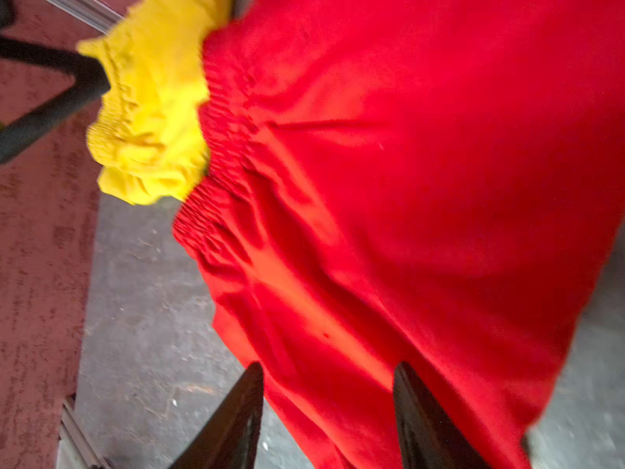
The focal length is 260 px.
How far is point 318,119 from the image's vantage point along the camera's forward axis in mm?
169

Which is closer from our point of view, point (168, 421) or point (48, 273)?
point (168, 421)

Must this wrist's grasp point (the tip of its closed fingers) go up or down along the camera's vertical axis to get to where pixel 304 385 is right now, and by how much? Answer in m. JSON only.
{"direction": "down", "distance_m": 0.038}

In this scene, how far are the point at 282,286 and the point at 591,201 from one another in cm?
16.2

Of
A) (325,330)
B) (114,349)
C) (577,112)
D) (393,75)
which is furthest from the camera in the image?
(114,349)

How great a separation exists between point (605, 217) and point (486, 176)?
0.048m

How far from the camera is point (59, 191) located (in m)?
0.532

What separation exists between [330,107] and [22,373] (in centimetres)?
71.8

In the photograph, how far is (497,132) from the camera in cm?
11.9

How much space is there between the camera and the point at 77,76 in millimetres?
147

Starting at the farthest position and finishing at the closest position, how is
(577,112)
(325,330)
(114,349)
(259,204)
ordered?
1. (114,349)
2. (259,204)
3. (325,330)
4. (577,112)

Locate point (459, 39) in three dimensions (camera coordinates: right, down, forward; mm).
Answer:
(73, -90, 124)

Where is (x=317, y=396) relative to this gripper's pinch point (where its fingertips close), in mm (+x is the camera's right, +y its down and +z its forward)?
(0, 41, 63)

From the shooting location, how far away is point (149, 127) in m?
0.376

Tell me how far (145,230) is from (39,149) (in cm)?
30.5

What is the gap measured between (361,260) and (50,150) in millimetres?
660

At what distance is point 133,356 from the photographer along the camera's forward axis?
40.1cm

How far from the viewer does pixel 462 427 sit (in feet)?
0.402

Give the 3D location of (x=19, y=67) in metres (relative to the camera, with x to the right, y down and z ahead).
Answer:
(-0.512, -0.274, 0.479)

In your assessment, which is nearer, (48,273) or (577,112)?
(577,112)

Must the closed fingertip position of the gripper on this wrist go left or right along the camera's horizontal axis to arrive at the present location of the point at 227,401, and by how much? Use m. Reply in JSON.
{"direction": "left", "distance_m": 0.027}

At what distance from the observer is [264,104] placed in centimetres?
18.9

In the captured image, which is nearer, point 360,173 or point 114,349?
point 360,173

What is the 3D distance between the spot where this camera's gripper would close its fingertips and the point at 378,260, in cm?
6.8

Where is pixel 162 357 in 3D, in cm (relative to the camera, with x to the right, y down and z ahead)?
(-19.2, 14.8, 35.2)

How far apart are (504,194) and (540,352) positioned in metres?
0.066

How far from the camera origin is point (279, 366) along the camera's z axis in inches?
6.92
